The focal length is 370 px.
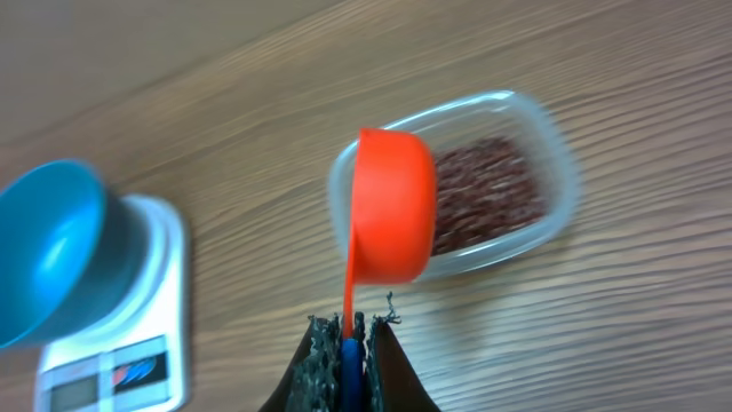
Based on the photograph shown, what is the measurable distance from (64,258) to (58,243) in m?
0.018

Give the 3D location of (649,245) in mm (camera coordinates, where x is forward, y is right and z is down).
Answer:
(259, 201, 29)

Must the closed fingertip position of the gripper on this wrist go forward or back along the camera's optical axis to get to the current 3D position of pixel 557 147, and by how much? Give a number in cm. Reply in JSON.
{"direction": "forward", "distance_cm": 13.8}

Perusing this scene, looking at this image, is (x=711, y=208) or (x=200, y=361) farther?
(x=200, y=361)

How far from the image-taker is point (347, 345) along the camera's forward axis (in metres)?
0.077

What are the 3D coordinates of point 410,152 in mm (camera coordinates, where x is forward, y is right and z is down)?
(118, 15, -16)

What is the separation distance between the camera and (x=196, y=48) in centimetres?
50.3

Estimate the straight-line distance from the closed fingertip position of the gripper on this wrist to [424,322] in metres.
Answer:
0.205

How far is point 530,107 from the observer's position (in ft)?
0.818

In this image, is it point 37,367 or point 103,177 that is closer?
point 37,367

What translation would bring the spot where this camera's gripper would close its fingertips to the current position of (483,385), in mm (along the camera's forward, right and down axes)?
(162, 84, 91)

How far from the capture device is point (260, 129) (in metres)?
0.427

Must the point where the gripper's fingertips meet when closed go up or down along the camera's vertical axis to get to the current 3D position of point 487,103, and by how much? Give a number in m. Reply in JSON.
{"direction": "up", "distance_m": 0.107}

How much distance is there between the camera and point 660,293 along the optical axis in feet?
0.808

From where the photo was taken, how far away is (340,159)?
0.919 ft

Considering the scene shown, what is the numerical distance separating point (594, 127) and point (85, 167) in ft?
1.440

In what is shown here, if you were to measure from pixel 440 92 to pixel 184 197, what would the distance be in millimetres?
303

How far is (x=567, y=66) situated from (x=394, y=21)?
0.651 feet

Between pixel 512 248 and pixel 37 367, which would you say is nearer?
pixel 512 248

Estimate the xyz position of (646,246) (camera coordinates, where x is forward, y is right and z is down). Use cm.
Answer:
(26.0, 20.0, 3.0)

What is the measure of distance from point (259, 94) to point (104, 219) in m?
0.227

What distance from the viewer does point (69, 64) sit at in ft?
1.613

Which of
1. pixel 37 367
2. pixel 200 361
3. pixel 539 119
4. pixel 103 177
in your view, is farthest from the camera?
pixel 103 177

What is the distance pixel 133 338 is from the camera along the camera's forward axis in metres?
0.336

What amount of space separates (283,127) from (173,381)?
10.55 inches

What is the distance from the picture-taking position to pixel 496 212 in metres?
0.273

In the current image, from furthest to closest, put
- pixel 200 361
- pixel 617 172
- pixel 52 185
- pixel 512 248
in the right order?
pixel 52 185
pixel 200 361
pixel 617 172
pixel 512 248
